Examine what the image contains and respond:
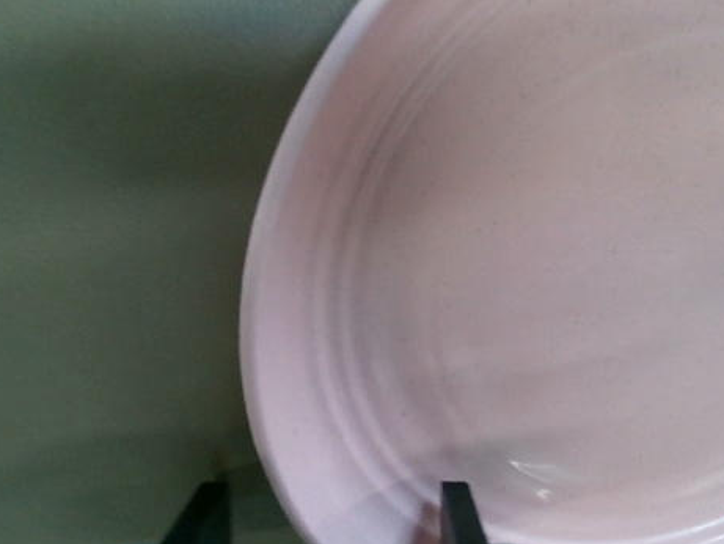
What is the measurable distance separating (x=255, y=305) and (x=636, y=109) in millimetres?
85

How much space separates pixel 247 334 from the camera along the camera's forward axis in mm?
115

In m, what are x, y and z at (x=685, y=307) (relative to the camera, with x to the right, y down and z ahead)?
(0.076, 0.008, 0.140)

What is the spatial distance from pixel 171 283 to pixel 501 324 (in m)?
0.072

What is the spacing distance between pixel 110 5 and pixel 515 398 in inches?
4.64

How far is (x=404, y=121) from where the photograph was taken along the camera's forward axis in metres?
0.118

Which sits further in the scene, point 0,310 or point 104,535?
point 104,535

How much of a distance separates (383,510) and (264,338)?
2.21 inches

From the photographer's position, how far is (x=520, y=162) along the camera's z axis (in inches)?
4.86

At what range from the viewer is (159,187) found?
11.9cm

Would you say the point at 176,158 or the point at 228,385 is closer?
the point at 176,158

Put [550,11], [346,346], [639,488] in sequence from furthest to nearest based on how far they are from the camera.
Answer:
1. [639,488]
2. [346,346]
3. [550,11]

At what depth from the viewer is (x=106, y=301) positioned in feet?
0.415

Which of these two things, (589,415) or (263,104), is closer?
(263,104)

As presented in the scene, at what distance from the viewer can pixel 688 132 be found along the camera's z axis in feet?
0.408

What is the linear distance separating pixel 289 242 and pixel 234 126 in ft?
0.080

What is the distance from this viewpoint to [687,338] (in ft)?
0.472

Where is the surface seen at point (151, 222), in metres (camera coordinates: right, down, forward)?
(-0.042, -0.010, 0.121)

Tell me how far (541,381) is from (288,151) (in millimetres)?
82

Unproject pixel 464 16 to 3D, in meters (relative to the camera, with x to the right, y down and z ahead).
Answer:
(0.019, -0.046, 0.110)

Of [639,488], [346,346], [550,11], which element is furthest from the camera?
[639,488]

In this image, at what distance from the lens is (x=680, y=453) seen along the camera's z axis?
158 mm

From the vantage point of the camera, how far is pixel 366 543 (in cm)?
13.9
